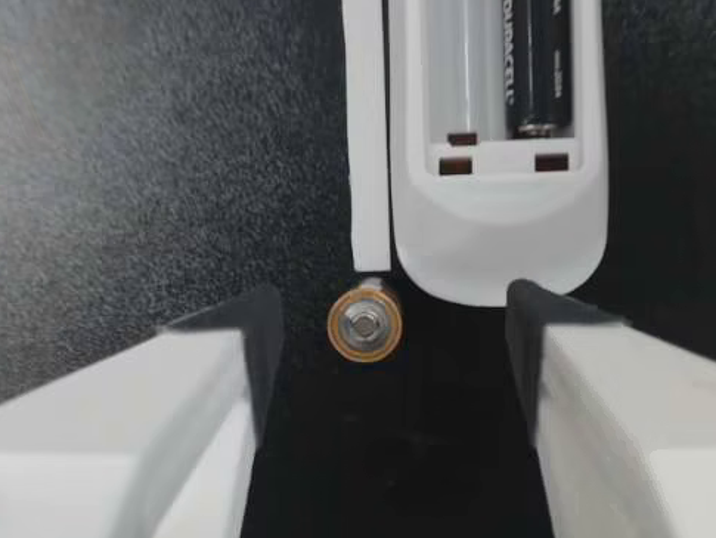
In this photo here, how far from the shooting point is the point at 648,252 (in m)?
0.219

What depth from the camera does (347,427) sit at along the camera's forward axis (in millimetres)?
224

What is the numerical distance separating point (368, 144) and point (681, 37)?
2.99 inches

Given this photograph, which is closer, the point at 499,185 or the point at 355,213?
the point at 499,185

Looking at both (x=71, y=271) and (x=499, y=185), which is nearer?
(x=499, y=185)

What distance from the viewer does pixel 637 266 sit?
0.219m

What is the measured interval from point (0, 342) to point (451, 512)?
116 millimetres

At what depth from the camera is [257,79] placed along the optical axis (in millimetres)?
224

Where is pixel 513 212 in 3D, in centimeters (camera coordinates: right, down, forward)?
(3.3, -1.2, 19.9)

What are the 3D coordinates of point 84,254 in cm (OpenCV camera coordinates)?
(-6.5, -0.3, 22.7)

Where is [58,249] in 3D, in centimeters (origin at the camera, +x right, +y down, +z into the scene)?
(-7.2, -0.5, 22.7)

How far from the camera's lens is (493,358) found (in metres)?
0.222

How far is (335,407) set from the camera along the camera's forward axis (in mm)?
224

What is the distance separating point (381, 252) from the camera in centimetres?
22.3

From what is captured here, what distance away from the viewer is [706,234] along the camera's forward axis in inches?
8.59

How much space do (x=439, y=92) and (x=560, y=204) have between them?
3.5 centimetres

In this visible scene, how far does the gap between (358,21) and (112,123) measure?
0.062m

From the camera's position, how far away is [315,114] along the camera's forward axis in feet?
0.731

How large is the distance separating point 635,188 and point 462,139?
4.7cm

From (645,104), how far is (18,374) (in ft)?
0.531
